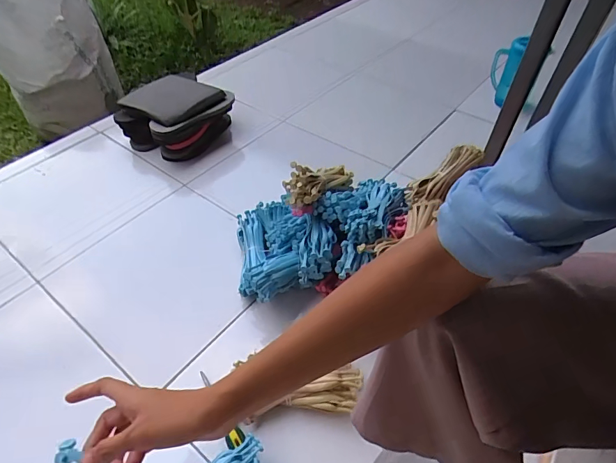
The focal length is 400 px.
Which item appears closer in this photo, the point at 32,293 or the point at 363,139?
the point at 32,293

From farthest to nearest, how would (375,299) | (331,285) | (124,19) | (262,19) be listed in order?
(262,19) > (124,19) > (331,285) > (375,299)

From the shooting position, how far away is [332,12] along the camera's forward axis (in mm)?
1672

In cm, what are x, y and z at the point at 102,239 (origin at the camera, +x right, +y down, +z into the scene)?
(-46.4, 1.8, 90.6)

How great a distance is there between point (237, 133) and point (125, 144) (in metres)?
0.313

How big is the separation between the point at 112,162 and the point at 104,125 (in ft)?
0.431

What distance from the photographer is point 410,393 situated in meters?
0.496

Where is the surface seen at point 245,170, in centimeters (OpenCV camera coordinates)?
(-19.4, -18.9, 124.8)

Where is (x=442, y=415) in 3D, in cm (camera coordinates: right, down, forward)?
(16.1, 22.2, 48.3)

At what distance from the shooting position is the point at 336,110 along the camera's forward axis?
53.37 inches

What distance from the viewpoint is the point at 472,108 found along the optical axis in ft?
3.951

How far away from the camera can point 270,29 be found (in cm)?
236.1

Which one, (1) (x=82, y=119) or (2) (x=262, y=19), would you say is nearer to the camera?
(1) (x=82, y=119)

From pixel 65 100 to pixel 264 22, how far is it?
141.9cm

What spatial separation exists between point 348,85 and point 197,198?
678 millimetres

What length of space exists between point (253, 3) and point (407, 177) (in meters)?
2.085

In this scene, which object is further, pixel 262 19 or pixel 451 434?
pixel 262 19

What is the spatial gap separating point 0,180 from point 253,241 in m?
0.696

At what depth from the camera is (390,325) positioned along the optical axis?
326mm

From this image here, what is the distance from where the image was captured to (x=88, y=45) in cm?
132.3

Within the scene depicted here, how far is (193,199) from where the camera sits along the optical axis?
993mm

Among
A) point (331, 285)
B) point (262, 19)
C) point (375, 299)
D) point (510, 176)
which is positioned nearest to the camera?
point (510, 176)

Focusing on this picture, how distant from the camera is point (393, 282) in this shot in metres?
0.320
